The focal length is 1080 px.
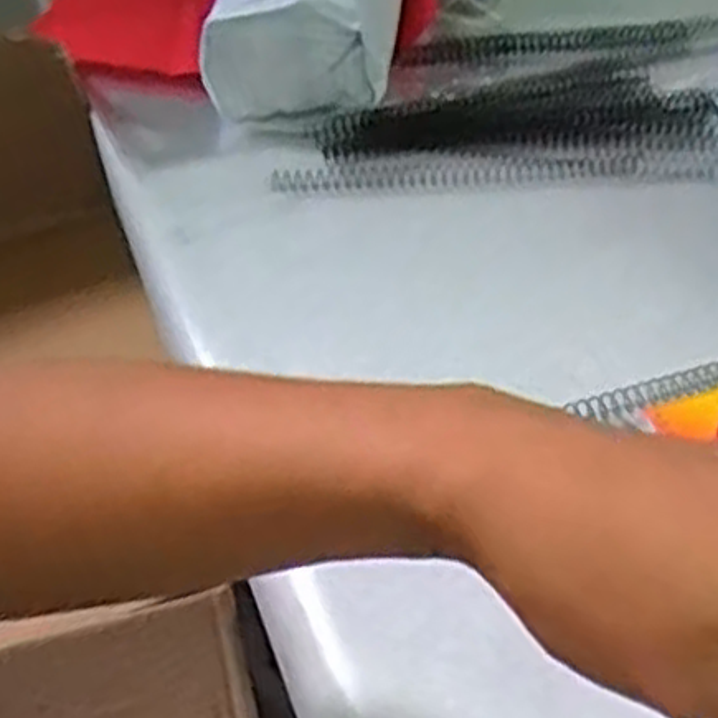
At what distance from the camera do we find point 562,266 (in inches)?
21.83

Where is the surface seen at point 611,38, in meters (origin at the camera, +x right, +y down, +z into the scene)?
(0.168, -0.213, 0.702)

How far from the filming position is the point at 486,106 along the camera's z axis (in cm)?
64.5

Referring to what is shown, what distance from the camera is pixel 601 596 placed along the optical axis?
0.767 ft

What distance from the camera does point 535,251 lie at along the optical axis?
22.23 inches

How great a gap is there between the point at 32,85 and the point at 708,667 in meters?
0.558

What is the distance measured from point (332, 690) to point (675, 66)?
46.4cm

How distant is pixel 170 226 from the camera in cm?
58.1

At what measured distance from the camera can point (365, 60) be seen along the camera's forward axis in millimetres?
603

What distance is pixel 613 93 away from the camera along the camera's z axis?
0.662 meters

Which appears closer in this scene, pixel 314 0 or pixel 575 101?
pixel 314 0

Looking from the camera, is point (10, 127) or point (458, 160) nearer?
point (458, 160)

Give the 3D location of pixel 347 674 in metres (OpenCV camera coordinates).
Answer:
(-0.004, 0.117, 0.407)

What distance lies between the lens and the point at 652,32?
0.704m

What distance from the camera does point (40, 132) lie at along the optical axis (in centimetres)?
70.1

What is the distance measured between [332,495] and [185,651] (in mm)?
338

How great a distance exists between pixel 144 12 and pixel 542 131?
1.008 feet

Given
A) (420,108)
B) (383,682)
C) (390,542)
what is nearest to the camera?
(390,542)

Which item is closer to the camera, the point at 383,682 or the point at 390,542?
the point at 390,542

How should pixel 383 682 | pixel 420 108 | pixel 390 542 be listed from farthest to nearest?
1. pixel 420 108
2. pixel 383 682
3. pixel 390 542

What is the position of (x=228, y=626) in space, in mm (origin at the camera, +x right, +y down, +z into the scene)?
(-67, 138, 566)

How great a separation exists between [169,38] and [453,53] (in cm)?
21.6

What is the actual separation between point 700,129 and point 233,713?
1.390 feet
